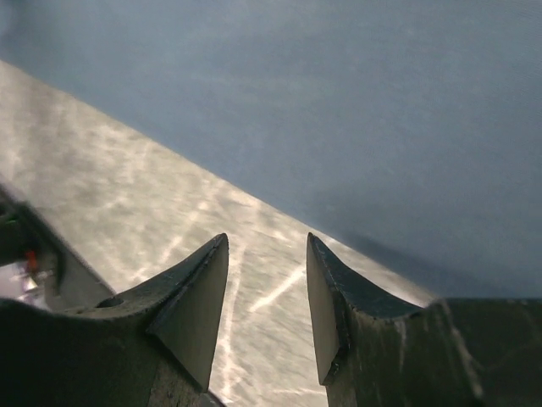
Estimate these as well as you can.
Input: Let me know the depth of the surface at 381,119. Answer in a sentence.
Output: It's 15.4cm away.
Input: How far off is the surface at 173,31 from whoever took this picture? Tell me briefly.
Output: Maybe 21.8cm.
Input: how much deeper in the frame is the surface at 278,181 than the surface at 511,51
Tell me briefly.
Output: Around 7.3cm, I think.
